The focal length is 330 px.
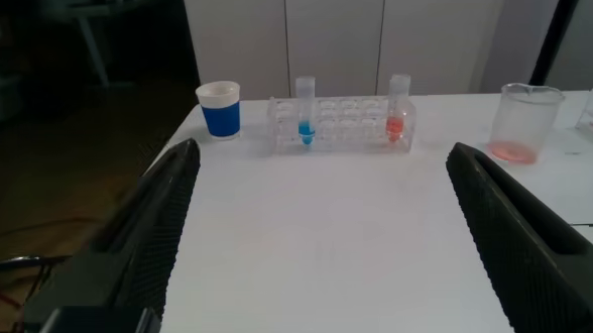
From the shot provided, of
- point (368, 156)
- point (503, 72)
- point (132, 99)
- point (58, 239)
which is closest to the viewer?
point (368, 156)

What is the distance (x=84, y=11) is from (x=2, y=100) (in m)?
1.071

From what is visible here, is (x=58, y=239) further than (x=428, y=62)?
Yes

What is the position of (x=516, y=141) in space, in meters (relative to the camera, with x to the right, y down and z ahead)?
(0.328, -0.037, 0.485)

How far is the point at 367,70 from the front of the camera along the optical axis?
1.431m

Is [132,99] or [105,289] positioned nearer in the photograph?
[105,289]

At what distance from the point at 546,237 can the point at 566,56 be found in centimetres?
196.3

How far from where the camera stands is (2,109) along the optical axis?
2.730 meters

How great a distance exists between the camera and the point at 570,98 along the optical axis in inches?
26.98

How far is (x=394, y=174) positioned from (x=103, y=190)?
178.2 centimetres

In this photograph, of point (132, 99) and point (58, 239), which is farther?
point (132, 99)

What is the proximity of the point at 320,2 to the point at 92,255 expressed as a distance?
1398 mm

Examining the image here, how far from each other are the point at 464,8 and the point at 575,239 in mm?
1267

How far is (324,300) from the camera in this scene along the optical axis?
32.0 centimetres

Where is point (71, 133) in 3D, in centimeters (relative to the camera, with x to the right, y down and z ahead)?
(-167.9, -24.4, 239.1)

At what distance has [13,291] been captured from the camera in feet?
4.057

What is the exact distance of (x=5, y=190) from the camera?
72.35 inches

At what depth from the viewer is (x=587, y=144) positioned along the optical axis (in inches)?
21.16

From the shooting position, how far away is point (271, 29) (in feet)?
4.314

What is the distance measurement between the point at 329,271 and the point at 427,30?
3.806ft

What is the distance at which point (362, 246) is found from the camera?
1.231ft

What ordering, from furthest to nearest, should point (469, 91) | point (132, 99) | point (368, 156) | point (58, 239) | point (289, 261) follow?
point (132, 99), point (58, 239), point (469, 91), point (368, 156), point (289, 261)

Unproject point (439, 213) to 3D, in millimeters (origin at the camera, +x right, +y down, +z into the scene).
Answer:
(182, 60, 416)
